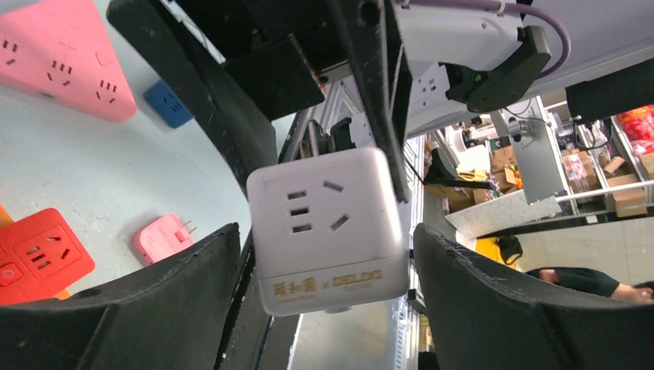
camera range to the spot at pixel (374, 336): 0.728m.
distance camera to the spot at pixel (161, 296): 0.076m.
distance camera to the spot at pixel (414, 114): 0.452m.
